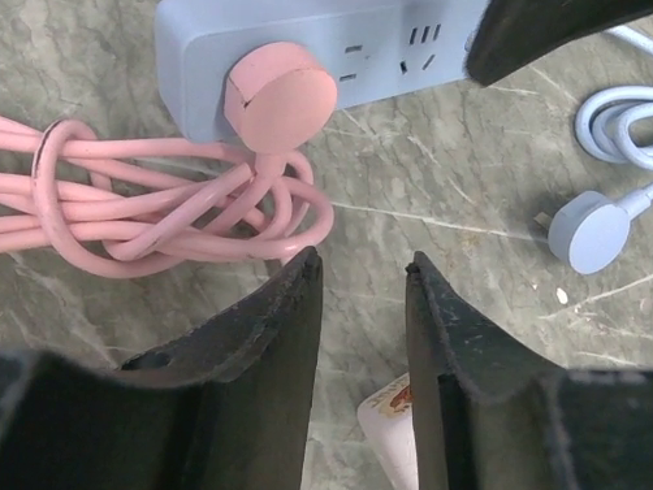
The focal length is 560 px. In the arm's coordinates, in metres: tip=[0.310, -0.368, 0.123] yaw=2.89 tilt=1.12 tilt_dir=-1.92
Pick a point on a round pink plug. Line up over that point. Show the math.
Round pink plug: at (280, 89)
Spot straight below the gripper: (323, 287)
Offset right in the image ~ -0.024 m
Offset up in the image ~ 0.055 m
Image right, in the arm's axes = (cos(yaw), sin(yaw)) = (cos(2.89), sin(2.89)) = (-0.969, 0.249)
Image up, in the arm's axes = (-sin(yaw), cos(yaw)) = (-0.249, -0.969)
Move = offset right * image right + offset up * image up = -0.024 * (-0.969, 0.249) + 0.055 * (-0.249, -0.969) = (0.010, -0.059) m
Target = tip + move = (0.310, -0.368) + (0.010, -0.059) = (0.320, -0.427) m
Length of the move = sqrt(0.010**2 + (-0.059)**2) = 0.060 m
Lined up already (within 0.02 m)? 0.060 >= 0.02, so no
